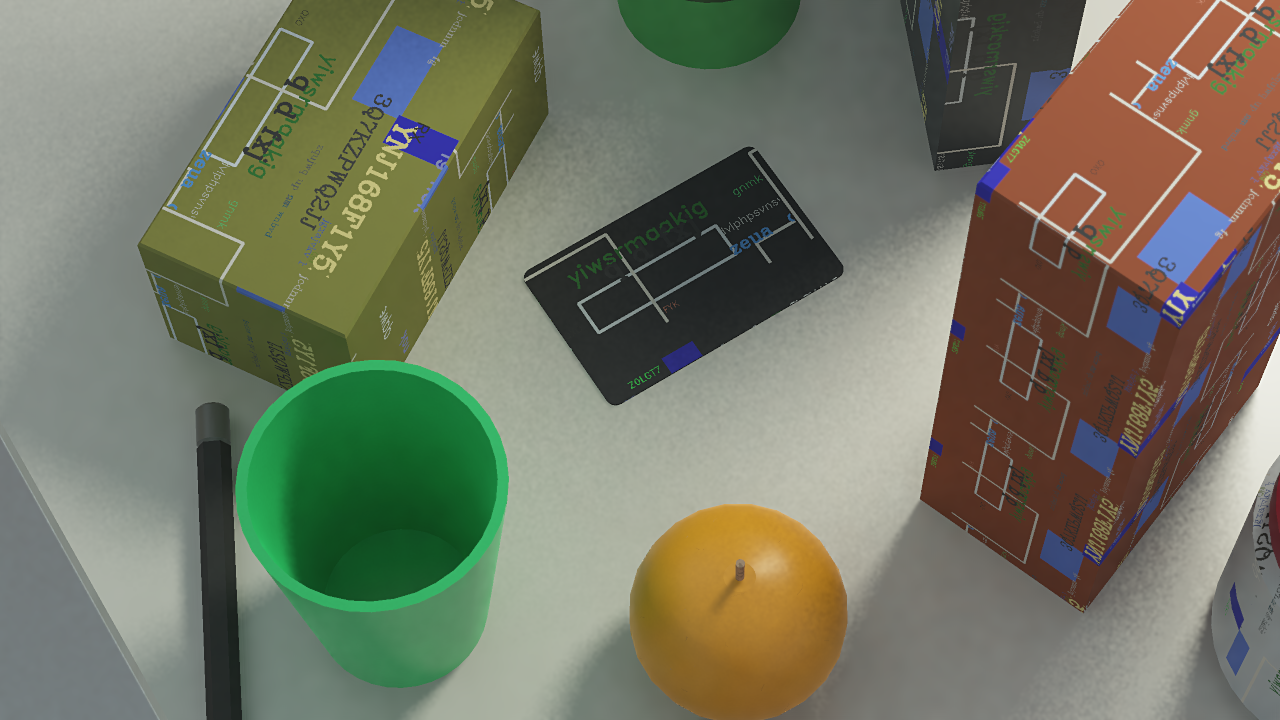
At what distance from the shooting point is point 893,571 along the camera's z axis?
88.9 cm

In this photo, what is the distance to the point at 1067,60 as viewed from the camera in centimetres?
89.3

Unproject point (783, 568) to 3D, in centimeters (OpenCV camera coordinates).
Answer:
(4.0, 5.8, 83.0)

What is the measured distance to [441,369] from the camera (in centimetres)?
91.9

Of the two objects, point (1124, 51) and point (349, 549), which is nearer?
point (1124, 51)

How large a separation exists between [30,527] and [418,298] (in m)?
0.809

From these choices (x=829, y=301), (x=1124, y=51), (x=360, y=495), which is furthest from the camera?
(x=829, y=301)

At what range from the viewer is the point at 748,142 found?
3.121 feet

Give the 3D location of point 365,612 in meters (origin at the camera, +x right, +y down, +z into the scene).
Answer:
(-0.072, 0.066, 0.788)

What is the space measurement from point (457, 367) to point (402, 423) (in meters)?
0.081

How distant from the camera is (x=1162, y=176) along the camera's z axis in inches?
28.31

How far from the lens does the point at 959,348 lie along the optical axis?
0.798 m

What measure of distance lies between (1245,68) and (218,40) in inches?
14.64

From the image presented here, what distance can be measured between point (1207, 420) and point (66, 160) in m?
0.365

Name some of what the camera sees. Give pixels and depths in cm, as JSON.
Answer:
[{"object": "cup", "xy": [379, 515], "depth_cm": 88.4}, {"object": "card", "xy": [682, 275], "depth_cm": 93.1}]

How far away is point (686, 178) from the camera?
0.946m

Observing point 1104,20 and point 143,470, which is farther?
point 1104,20

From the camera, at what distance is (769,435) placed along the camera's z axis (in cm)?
90.8
